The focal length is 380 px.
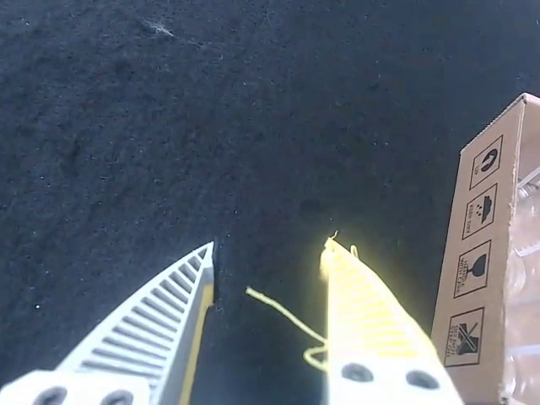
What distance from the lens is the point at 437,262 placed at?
20.4 centimetres

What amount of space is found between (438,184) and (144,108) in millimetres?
176

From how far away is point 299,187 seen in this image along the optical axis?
8.29 inches

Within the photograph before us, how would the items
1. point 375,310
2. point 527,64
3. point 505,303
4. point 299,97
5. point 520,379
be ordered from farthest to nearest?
point 527,64 → point 299,97 → point 520,379 → point 505,303 → point 375,310

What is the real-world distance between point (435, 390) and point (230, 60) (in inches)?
8.53

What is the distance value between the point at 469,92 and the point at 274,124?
0.477 feet

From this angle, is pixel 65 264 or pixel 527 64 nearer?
pixel 65 264

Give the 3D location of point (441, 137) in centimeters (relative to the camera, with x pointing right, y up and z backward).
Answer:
(11.6, 3.8, -24.4)

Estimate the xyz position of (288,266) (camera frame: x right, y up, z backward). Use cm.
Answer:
(1.4, -3.4, -18.9)

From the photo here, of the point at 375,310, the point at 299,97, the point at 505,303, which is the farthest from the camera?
the point at 299,97

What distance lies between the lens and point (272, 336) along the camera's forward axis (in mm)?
173

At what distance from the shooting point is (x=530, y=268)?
208 mm

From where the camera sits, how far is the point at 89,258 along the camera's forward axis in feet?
0.58

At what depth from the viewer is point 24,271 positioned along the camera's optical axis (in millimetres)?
169

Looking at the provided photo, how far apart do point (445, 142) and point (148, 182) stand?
182mm

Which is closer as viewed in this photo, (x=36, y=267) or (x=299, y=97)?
(x=36, y=267)

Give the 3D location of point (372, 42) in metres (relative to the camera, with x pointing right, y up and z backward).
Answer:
(0.080, 0.110, -0.274)

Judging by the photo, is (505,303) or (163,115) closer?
(505,303)

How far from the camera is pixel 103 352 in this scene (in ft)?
0.27

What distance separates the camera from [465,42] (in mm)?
292

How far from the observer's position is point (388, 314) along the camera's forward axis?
3.86 inches

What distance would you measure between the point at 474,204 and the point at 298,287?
0.10 meters

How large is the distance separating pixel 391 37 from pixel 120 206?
223mm
